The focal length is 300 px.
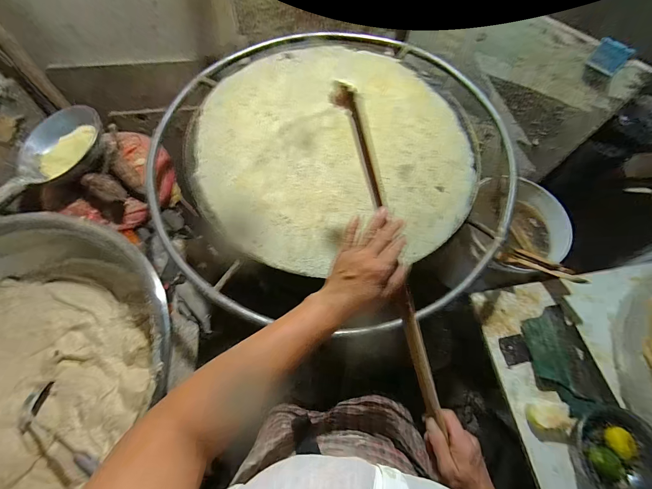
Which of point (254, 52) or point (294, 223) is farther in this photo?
point (254, 52)

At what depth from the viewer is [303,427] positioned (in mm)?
491

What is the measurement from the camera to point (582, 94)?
2.460ft

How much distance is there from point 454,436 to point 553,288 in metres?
0.548

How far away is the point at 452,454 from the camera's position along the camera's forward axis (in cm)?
39.3

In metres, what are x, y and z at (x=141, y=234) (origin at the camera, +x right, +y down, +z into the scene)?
(-0.476, -0.026, 0.769)

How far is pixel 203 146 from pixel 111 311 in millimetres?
420

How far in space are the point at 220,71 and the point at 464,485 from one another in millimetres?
995

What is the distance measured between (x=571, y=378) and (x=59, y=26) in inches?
61.59

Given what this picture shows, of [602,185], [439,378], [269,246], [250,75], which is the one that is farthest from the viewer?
[439,378]

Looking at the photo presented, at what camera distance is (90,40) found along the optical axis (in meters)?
0.878

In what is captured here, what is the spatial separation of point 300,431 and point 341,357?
30.35 inches

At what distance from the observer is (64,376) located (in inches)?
23.49

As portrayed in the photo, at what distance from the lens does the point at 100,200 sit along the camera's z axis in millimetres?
723

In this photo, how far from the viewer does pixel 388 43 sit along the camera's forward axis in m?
0.835

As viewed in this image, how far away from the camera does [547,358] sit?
0.647m

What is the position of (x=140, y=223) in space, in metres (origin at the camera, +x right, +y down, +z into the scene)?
(-0.478, -0.053, 0.765)

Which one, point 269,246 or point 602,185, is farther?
point 602,185

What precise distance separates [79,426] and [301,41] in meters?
1.031

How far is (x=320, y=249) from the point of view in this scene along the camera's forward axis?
55.9cm

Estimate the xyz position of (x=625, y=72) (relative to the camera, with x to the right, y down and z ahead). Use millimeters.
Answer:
(680, -391, 675)

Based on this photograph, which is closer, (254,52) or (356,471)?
(356,471)

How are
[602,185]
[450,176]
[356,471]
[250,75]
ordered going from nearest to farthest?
[356,471] < [450,176] < [250,75] < [602,185]
